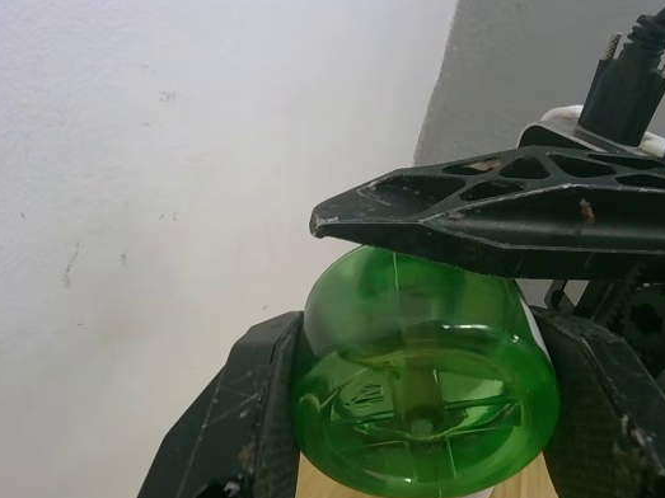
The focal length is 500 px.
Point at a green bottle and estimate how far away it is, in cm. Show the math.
Location: (427, 394)
Edge pixels: (296, 357), (558, 404)
Size in the image = √((558 - 296)² + (404 - 357)²) = 266 px
Real size ≈ 4.2 cm
Depth = focal length × real size / size in the image = 500 × 4.2 / 266 = 7.9 cm
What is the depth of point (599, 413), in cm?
6.7
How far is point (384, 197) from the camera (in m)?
0.081
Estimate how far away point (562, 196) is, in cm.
7.8
